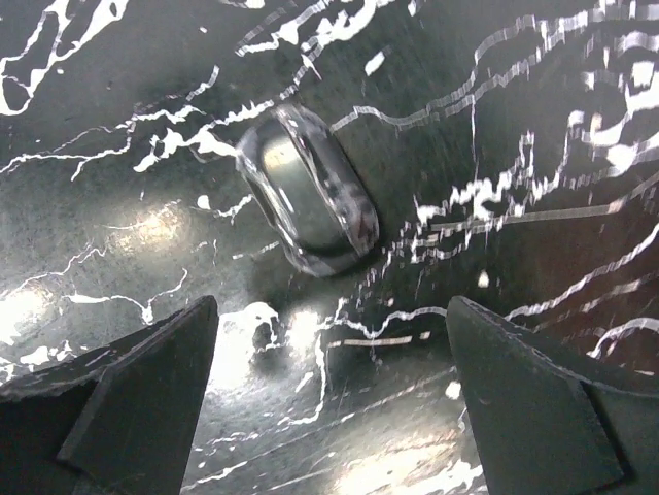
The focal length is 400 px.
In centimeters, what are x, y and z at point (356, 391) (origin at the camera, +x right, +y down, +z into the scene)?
(1.0, 6.1, 17.6)

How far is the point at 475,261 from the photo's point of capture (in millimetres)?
169

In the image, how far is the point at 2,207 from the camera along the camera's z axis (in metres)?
0.190

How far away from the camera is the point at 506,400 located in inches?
3.83

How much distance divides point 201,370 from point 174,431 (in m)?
0.024

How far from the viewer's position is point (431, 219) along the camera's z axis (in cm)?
17.0

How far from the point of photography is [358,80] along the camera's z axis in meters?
0.171

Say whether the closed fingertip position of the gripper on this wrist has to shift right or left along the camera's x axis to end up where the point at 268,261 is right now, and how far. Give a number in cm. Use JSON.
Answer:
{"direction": "left", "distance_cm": 2.7}

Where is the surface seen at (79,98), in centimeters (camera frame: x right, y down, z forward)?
(-11.7, -7.1, 18.4)

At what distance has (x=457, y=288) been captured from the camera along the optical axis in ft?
0.559

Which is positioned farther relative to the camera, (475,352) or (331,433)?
(331,433)

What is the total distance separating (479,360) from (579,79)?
0.414 ft

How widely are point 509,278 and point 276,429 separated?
12.1cm

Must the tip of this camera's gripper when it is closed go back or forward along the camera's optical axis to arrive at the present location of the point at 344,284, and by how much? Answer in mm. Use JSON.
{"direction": "forward", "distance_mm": 26}

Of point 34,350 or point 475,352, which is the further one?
point 34,350

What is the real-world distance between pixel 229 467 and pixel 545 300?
0.158m

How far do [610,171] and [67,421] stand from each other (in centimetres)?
19.4

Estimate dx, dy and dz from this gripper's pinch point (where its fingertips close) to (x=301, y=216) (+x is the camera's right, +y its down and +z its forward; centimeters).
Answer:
(-1.0, -3.3, 0.2)

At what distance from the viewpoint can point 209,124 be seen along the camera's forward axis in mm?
179

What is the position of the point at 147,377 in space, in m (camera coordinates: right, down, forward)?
(-0.044, 0.030, 0.094)

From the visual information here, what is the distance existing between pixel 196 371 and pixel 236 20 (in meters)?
0.148

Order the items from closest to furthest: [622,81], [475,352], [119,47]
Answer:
1. [475,352]
2. [622,81]
3. [119,47]

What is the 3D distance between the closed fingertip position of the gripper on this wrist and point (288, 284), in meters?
0.034

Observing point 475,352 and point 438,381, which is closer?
point 475,352

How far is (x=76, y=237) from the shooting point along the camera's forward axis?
0.612 feet

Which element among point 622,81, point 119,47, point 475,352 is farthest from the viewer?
point 119,47

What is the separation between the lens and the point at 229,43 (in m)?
0.177
